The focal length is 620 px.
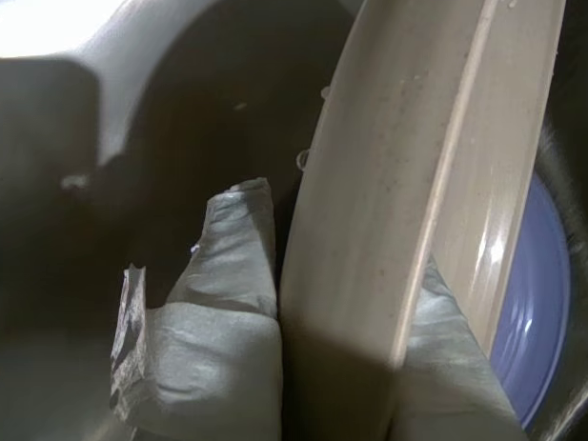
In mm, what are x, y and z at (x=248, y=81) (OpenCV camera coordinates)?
(-22, -64, 284)

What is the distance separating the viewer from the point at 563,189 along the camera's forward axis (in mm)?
429

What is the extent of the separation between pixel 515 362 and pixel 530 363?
0.01m

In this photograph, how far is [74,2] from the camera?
0.781 ft

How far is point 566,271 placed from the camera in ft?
1.36

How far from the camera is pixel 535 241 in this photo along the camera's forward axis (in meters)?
0.39

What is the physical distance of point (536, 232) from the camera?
0.39 meters

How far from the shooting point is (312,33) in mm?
300

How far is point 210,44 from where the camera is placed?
27.2cm

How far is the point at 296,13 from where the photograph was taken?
0.966 feet

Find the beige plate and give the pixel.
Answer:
[410, 148]

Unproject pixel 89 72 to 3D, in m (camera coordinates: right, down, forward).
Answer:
(-0.084, -0.060, 0.243)
